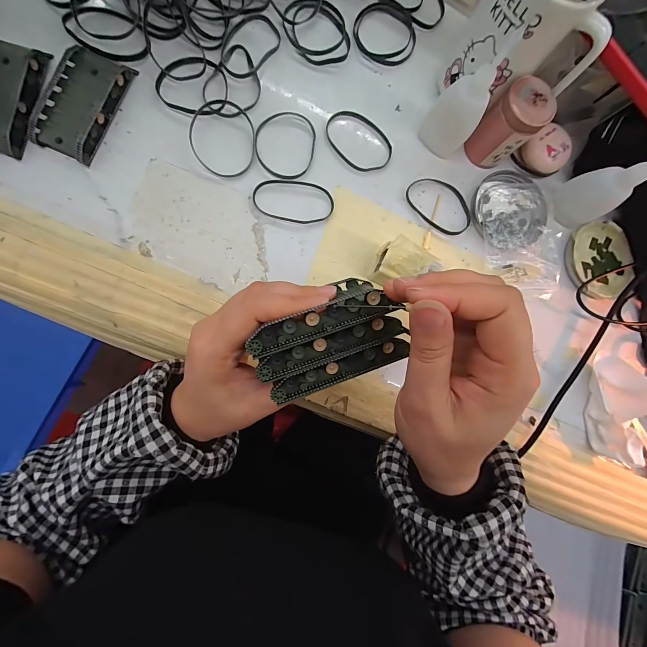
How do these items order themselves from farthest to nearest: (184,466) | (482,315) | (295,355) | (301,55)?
(301,55), (184,466), (295,355), (482,315)

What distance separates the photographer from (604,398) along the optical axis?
31.0 centimetres

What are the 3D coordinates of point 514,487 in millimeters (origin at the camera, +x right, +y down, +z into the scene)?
(118, 101, 193)

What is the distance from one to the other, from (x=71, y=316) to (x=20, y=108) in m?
0.169

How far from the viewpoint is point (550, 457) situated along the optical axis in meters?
0.300

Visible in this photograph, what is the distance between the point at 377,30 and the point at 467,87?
13.4 cm

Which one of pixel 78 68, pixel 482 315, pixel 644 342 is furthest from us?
pixel 644 342

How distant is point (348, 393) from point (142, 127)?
11.78 inches

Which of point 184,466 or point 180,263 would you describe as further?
point 180,263

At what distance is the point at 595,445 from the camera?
31.0 centimetres

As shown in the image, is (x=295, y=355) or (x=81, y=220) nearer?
(x=295, y=355)

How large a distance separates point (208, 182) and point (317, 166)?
101mm

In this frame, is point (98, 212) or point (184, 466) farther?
point (98, 212)

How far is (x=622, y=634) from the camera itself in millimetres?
468

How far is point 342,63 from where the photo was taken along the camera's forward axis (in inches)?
12.16

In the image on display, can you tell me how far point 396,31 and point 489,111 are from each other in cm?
12.9

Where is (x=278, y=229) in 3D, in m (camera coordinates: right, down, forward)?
(-0.041, -0.086, 0.287)

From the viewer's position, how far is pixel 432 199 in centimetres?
31.3

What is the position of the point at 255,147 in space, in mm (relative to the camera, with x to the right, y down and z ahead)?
(-63, -161, 287)

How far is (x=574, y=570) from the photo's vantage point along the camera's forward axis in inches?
18.72

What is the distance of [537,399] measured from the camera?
1.024 feet

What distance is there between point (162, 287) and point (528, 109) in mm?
341

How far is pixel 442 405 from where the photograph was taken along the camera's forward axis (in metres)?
0.155
